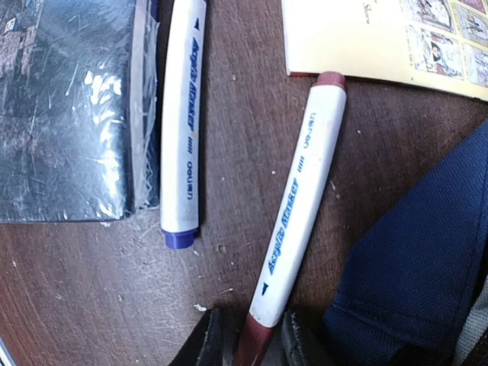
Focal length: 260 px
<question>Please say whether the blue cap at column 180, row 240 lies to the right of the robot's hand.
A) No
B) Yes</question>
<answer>A) No</answer>
